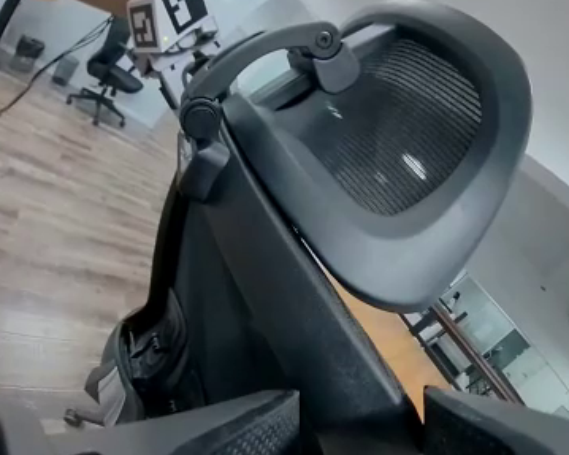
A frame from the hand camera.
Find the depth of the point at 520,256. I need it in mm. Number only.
3627
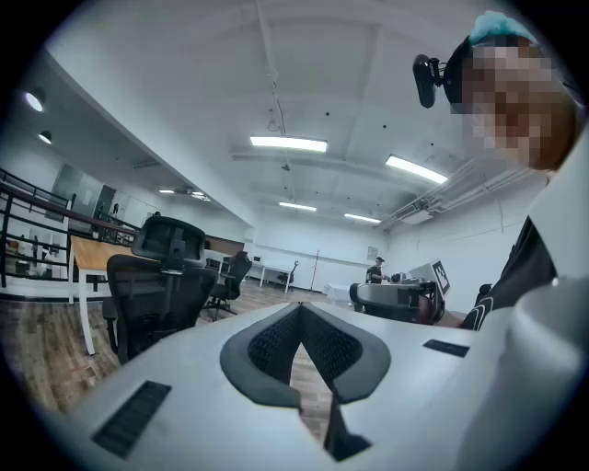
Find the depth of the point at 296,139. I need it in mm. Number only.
1911
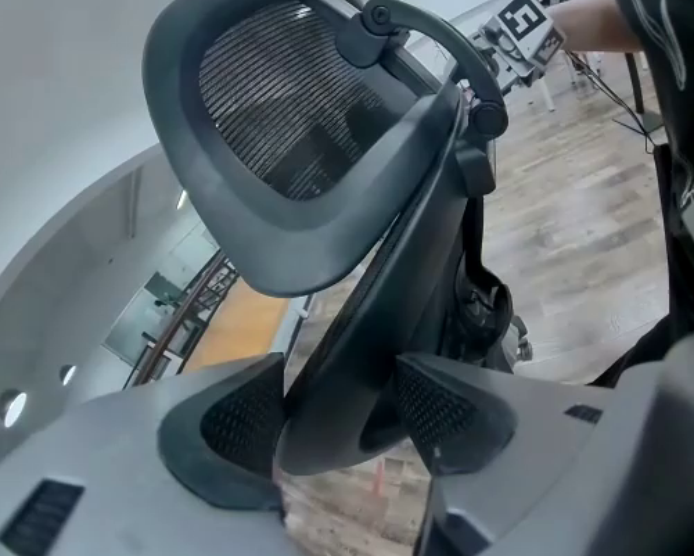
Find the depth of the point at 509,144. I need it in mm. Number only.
1601
